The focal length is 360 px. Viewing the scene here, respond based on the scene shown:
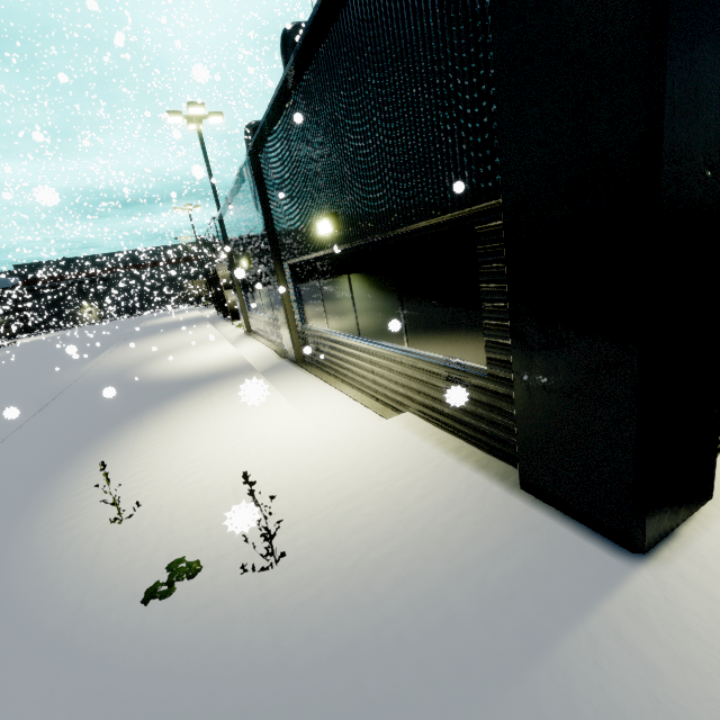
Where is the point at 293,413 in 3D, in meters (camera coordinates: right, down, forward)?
(-1.09, 0.87, 5.84)

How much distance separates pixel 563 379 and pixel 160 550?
11.9 feet

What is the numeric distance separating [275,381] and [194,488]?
14.1 ft

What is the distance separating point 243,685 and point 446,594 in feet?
4.24

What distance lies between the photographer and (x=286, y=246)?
823cm

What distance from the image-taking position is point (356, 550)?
2.82 metres

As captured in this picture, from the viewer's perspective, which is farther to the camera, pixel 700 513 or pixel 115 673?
pixel 700 513

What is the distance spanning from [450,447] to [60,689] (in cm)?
354

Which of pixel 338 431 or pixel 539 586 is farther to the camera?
pixel 338 431

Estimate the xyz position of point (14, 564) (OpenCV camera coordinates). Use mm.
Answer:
(-3245, 1915, 3377)

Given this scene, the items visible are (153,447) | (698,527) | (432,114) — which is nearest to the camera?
(698,527)

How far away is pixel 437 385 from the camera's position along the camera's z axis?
430 cm

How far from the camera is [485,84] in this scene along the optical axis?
105 inches

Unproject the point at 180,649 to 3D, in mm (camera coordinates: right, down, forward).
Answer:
(-1139, 1839, 2285)

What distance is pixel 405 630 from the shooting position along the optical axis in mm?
2154

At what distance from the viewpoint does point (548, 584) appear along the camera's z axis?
2283mm

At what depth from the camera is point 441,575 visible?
2.49 meters

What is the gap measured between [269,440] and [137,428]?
3.10 metres

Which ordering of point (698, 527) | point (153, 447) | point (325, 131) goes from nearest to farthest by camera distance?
point (698, 527), point (325, 131), point (153, 447)

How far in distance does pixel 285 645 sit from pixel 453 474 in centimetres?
204

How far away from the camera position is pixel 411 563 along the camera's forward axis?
2633 millimetres

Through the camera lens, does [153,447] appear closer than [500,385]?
No

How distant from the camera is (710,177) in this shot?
6.47 ft
